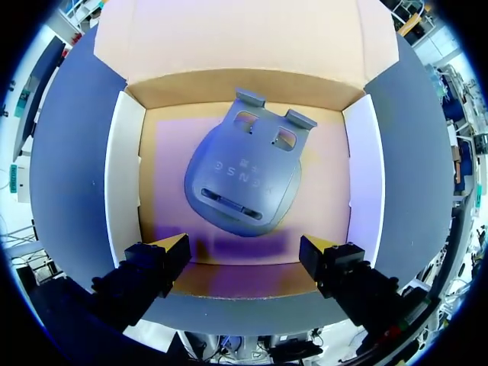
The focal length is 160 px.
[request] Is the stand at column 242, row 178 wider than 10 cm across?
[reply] No
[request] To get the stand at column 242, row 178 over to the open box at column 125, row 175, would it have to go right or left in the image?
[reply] left
